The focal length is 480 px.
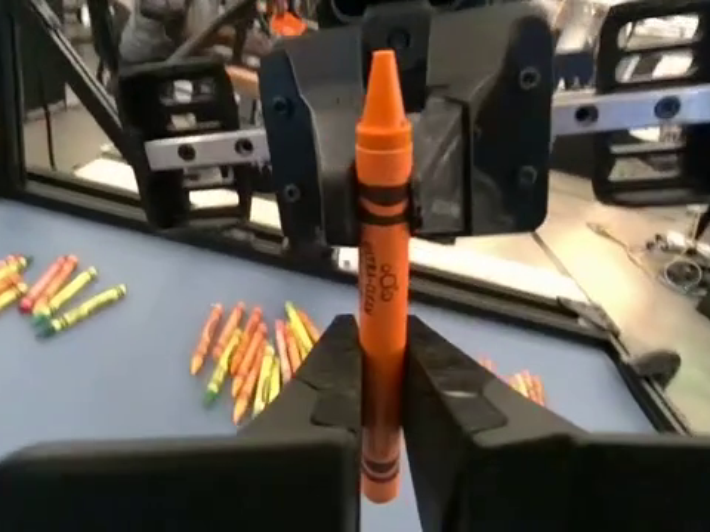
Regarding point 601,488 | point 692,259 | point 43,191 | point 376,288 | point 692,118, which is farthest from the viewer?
point 692,259

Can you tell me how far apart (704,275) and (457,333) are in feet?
11.851

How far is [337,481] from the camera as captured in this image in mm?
35

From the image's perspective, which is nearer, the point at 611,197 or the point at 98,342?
the point at 611,197

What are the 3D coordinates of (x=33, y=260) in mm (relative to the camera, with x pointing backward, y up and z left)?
(-444, 5, 310)

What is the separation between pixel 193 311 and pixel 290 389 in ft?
1.301

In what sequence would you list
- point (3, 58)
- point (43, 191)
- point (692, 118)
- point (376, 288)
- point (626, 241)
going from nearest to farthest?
1. point (376, 288)
2. point (692, 118)
3. point (3, 58)
4. point (43, 191)
5. point (626, 241)

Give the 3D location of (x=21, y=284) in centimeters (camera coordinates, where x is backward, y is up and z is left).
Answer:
(-40.0, -1.6, 28.9)

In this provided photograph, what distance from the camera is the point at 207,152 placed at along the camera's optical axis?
0.158 meters

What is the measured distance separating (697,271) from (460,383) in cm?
403.4

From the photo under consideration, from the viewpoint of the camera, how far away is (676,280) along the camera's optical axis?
11.274ft

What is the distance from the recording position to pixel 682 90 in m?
0.140

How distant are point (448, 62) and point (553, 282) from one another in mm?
629

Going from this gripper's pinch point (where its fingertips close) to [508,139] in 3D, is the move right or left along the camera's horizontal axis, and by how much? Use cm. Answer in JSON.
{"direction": "right", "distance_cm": 3.6}

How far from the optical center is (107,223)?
54.0 centimetres

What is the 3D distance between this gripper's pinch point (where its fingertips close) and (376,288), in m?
0.028

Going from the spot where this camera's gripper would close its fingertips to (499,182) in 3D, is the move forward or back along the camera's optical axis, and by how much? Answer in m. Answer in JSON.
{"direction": "forward", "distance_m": 0.025}

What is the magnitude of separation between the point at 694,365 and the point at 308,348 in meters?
2.730

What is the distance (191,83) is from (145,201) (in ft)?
0.143

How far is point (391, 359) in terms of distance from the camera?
0.091 meters

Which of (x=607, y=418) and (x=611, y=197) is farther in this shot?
(x=607, y=418)

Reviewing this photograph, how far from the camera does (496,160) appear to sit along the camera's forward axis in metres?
0.133

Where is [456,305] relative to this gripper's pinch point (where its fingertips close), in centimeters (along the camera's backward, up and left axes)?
(-45.9, -2.8, -11.2)

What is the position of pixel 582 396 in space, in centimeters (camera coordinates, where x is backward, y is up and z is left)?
(-48.6, -12.9, -22.3)

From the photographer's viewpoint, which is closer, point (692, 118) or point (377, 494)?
point (377, 494)

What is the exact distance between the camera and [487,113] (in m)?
0.128

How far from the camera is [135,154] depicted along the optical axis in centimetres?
15.7
